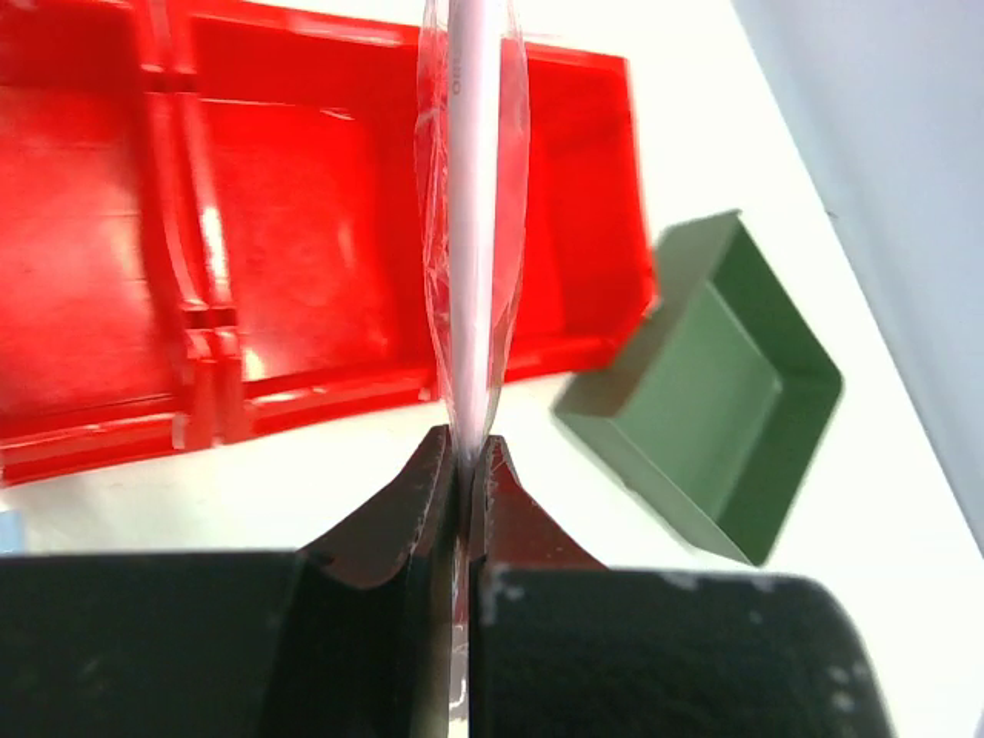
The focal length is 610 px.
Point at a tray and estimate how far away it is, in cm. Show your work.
Position in the image: (712, 408)
Edge pixels: (648, 502), (783, 291)
Apparent size = sqrt((783 - 648)^2 + (502 - 291)^2) = 250 px
Physical size ≈ 19.3 cm
Distance from the camera = focal length * physical size / apparent size = 610 * 19.3 / 250 = 47.1 cm
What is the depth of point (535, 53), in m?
0.308
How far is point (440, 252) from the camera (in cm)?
13.3
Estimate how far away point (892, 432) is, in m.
0.661
